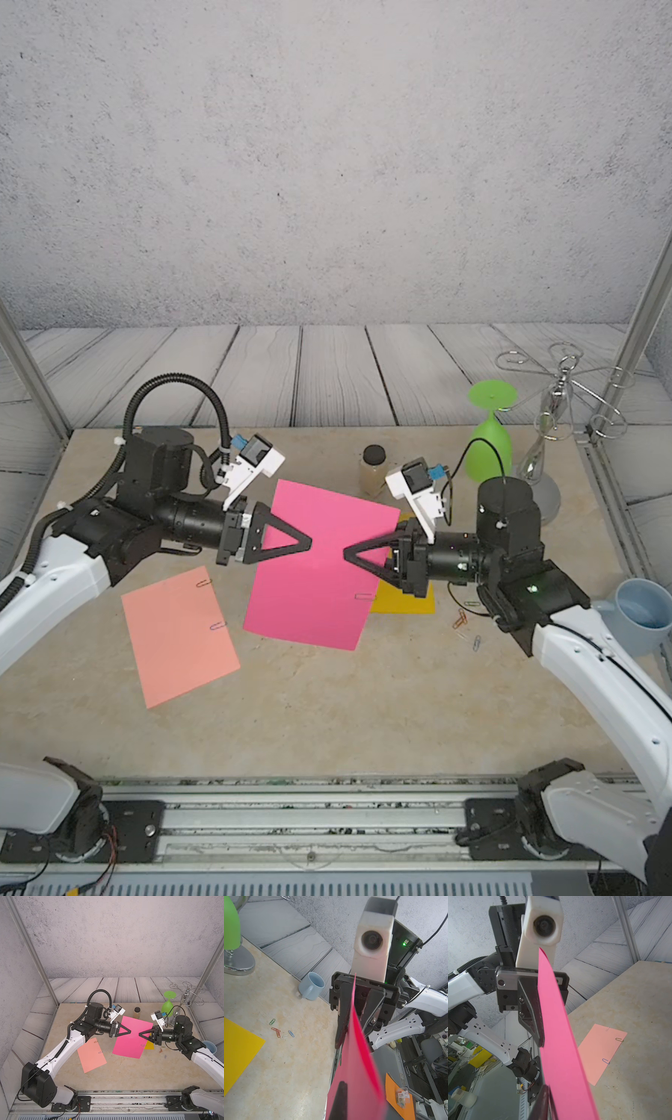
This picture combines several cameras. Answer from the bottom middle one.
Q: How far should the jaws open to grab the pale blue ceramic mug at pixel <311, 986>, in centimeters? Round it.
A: 10 cm
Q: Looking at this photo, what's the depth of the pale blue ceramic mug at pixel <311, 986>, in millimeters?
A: 543 mm
